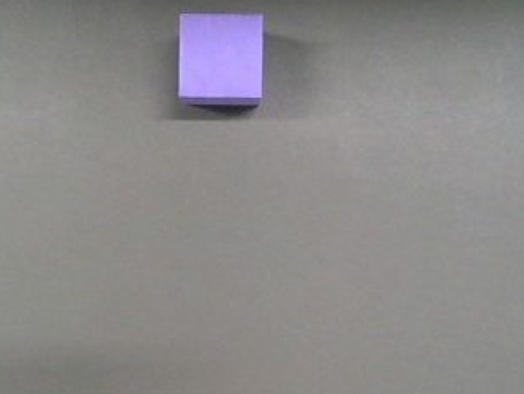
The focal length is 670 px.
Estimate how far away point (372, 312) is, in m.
0.56
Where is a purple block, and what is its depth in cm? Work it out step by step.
Location: (220, 41)
Opposite edges: (220, 14), (220, 105)
Size in the image = 105 − 14 = 91 px
Physical size ≈ 6.4 cm
Distance from the camera = focal length × physical size ÷ size in the image = 670 × 6.4 ÷ 91 = 47.1 cm
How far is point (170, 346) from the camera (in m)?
0.56
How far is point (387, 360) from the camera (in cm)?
56.4
